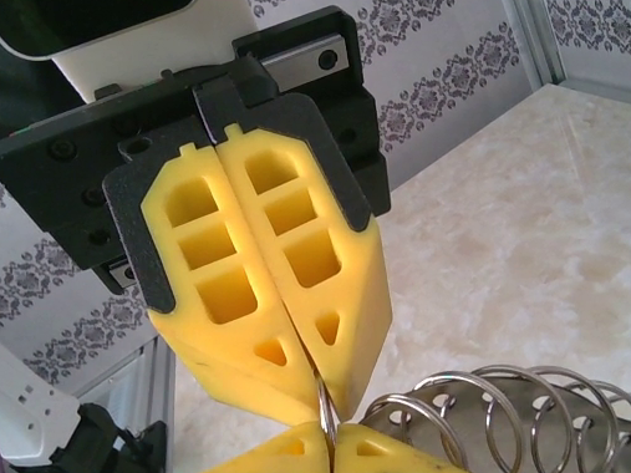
- From the camera, how far is the spot at pixel (472,285)?
A) 326 mm B) 821 mm C) 518 mm
- C)
- Which one's further back, the spot at pixel (564,179) or the spot at pixel (313,467)?
A) the spot at pixel (564,179) B) the spot at pixel (313,467)
- A)
- Which has the lower depth value, the spot at pixel (212,55) or the spot at pixel (490,290)?
A) the spot at pixel (212,55) B) the spot at pixel (490,290)
- A)
- How far away does the spot at pixel (228,436) sit from the point where this was shot?
A) 552 mm B) 1131 mm C) 270 mm
- A)
- How much distance separates the camera from the spot at pixel (512,127)?
A) 1378 mm B) 708 mm
- B)
- Based on this photo, what's the distance between the spot at pixel (564,179) and the spot at pixel (472,285)?
A) 99 mm B) 309 mm C) 175 mm D) 56 mm
- C)
- how far is the spot at pixel (512,127) from the spot at pixel (228,436) in real life
A) 358 mm B) 225 mm C) 568 mm
- C)
